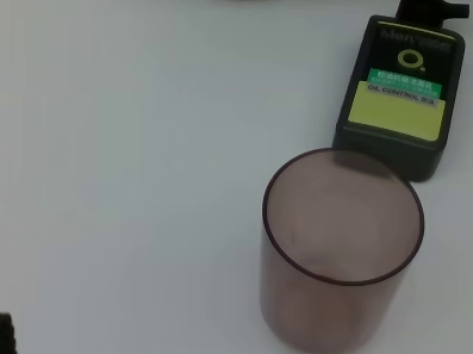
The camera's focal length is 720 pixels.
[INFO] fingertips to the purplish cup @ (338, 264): 0.273 m
